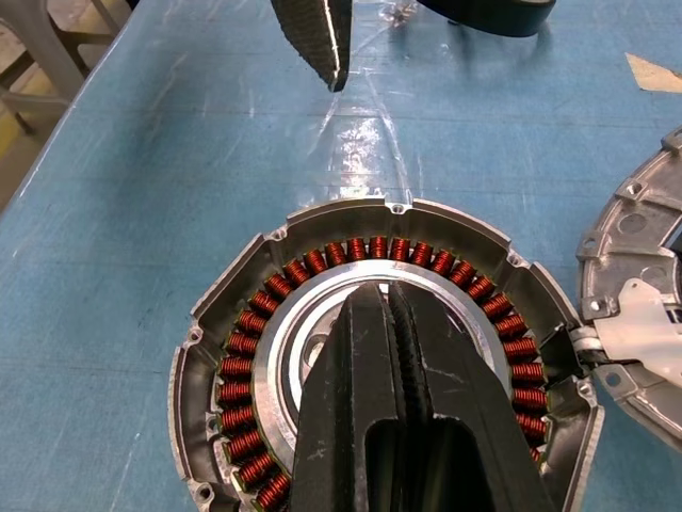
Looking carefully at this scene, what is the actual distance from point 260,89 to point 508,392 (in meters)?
0.179

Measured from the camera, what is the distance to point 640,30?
0.735ft

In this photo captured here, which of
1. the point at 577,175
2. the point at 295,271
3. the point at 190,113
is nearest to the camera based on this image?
the point at 295,271

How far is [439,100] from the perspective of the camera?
0.198 m

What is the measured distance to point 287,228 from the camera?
4.61 inches

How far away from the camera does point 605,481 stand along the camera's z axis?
0.114 m

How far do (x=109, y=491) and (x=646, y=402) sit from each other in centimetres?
13.7

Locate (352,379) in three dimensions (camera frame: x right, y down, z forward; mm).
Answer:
(2, 18, 64)

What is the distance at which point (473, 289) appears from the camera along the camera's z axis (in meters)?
0.112

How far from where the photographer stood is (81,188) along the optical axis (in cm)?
17.4

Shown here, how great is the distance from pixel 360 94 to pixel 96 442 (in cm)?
17.6

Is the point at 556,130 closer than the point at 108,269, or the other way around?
the point at 108,269

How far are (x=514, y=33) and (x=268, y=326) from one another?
7.39 inches

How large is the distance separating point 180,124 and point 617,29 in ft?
0.771

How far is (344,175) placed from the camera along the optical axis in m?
0.174

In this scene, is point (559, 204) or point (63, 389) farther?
point (559, 204)

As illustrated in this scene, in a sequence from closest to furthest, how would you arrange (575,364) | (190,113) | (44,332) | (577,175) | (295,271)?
(575,364) → (295,271) → (44,332) → (577,175) → (190,113)

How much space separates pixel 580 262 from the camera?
107mm

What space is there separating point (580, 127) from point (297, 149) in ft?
0.412

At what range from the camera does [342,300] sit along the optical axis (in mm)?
109

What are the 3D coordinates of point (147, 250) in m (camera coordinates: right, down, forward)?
(-0.072, -0.004, 0.159)

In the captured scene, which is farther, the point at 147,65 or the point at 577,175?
the point at 147,65

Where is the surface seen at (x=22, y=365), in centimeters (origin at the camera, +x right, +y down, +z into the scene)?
(-10.4, 3.5, 13.7)
